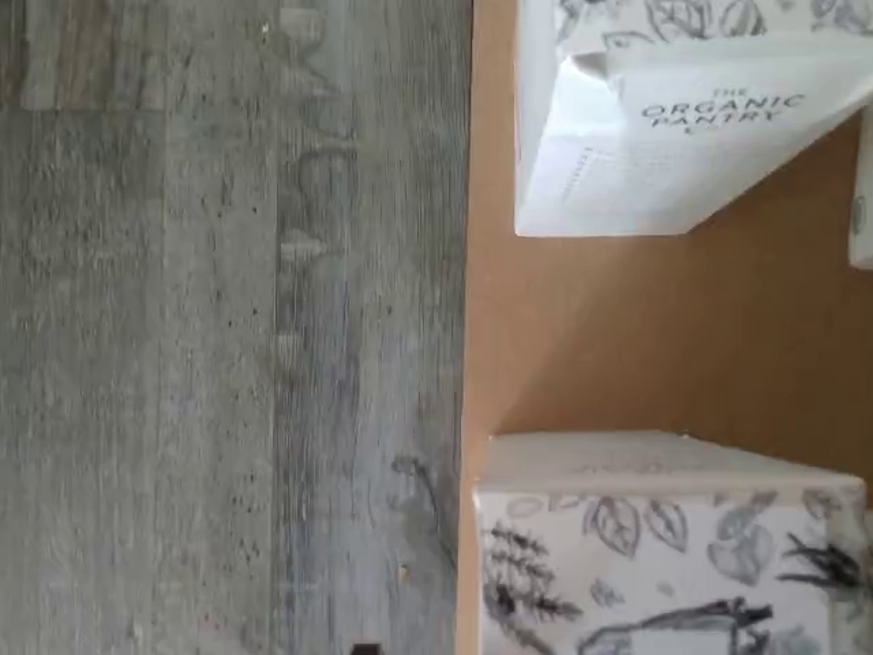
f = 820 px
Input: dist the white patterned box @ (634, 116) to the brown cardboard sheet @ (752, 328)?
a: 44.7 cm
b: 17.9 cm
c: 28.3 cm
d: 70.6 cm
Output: b
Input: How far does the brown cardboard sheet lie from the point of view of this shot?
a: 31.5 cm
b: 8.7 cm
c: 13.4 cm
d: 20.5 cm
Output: a
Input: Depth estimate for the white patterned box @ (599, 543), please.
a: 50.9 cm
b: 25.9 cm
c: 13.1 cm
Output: c
